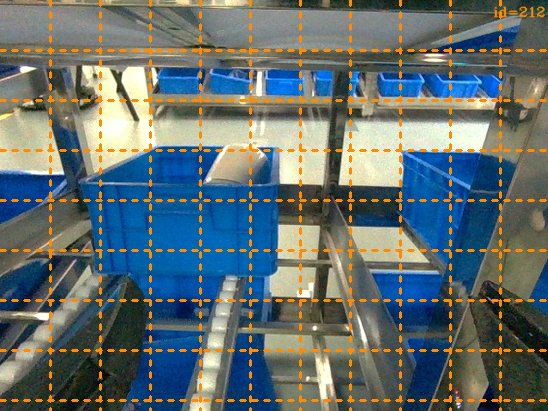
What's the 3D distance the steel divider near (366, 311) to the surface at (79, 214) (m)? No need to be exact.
0.79m.
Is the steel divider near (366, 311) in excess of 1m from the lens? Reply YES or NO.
NO.
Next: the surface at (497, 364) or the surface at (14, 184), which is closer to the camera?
The surface at (497, 364).
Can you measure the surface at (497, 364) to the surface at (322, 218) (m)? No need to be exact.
0.95m.
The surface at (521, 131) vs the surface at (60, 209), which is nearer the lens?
The surface at (521, 131).
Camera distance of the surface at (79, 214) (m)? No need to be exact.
1.02m.
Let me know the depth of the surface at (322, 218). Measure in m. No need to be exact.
1.04m.
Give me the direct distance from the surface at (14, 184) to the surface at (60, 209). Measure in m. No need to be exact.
0.32m.
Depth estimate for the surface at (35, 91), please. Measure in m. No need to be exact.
0.90m.
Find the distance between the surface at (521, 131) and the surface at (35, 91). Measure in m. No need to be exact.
0.99m.
